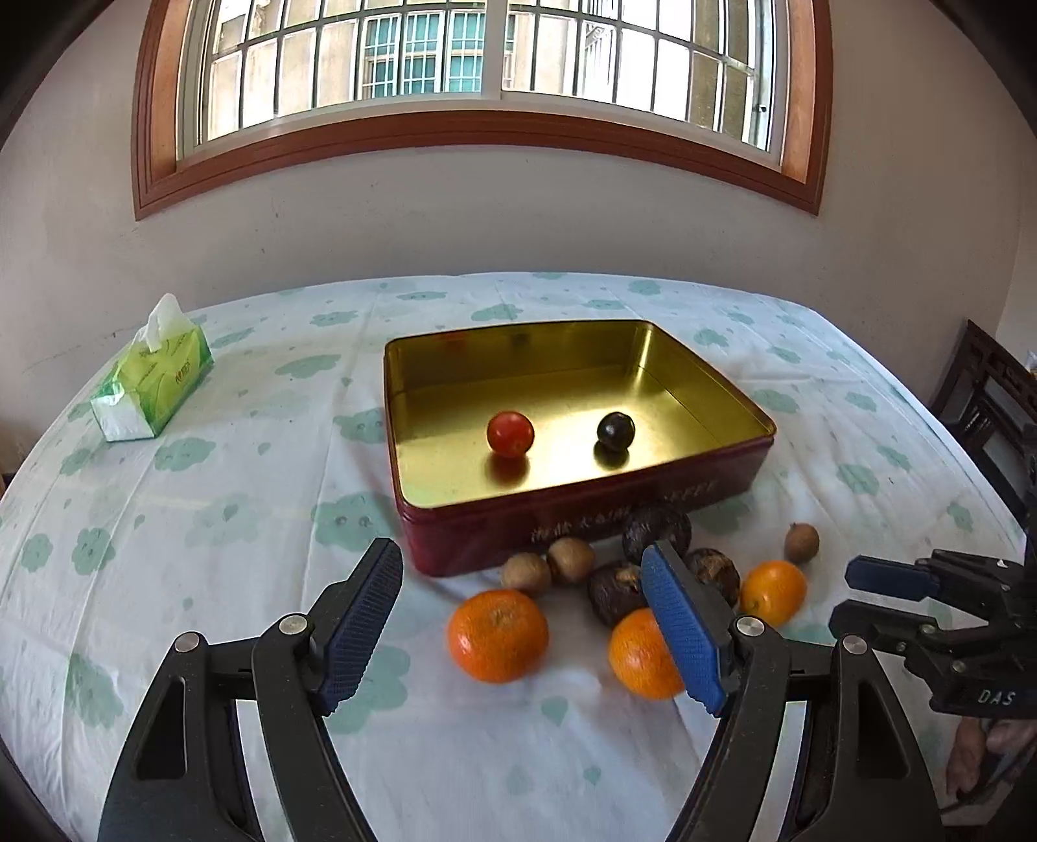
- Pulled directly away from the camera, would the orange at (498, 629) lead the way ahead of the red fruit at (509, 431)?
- no
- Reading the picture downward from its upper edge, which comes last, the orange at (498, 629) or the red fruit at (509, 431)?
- the orange
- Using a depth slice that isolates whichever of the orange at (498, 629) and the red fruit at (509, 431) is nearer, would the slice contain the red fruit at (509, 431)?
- no
